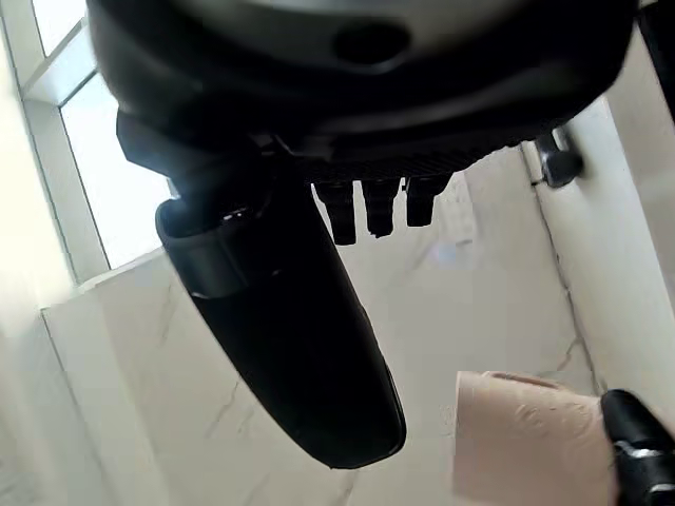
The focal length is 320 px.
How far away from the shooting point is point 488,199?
78.4 cm

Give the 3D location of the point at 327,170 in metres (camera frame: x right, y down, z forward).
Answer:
(-0.002, -0.021, 0.071)

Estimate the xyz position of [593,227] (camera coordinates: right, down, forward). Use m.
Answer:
(0.322, -0.047, 0.402)

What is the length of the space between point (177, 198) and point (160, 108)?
0.02 meters

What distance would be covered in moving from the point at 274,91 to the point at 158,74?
0.66 inches

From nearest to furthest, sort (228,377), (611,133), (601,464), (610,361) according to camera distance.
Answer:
(601,464), (611,133), (610,361), (228,377)

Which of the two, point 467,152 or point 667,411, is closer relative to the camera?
point 467,152

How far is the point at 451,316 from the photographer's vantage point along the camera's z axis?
33.83 inches

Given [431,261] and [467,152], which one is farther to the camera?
[431,261]

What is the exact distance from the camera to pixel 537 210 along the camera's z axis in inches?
29.01

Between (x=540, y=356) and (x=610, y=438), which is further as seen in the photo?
(x=540, y=356)

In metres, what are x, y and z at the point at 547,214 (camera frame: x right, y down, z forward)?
(0.449, -0.107, 0.681)

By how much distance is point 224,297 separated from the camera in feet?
0.22

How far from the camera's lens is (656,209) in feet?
0.90

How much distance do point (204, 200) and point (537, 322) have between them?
880mm

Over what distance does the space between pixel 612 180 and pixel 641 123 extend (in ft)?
0.16

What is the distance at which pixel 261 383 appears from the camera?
3.10 inches

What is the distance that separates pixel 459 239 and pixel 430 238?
0.254 ft

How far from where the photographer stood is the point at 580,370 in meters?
0.74

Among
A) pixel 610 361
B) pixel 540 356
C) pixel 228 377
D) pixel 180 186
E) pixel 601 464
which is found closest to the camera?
pixel 180 186

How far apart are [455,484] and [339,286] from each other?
0.414ft

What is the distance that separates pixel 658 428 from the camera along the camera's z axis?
0.11 meters

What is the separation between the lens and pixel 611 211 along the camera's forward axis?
12.76 inches
